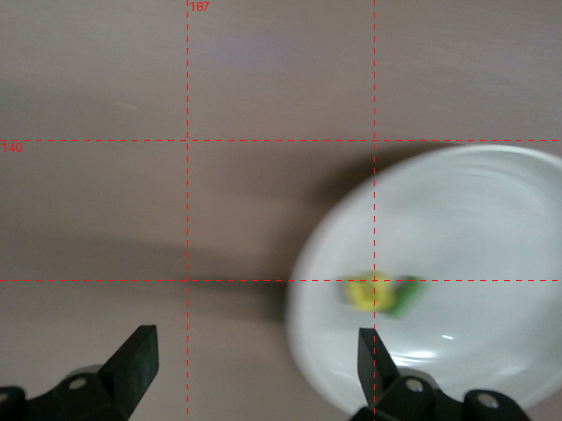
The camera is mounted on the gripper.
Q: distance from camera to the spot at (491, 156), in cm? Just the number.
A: 18.3
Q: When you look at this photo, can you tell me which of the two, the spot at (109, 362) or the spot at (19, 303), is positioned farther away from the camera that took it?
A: spot at (19, 303)
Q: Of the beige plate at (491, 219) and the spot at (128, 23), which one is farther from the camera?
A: beige plate at (491, 219)
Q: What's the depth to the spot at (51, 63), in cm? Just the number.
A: 17.5
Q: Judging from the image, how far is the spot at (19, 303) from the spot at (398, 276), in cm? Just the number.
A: 24.8
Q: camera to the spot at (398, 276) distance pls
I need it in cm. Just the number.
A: 21.9
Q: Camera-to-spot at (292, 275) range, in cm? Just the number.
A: 22.1
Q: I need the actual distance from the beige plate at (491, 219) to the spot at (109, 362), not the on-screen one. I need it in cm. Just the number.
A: 21.5
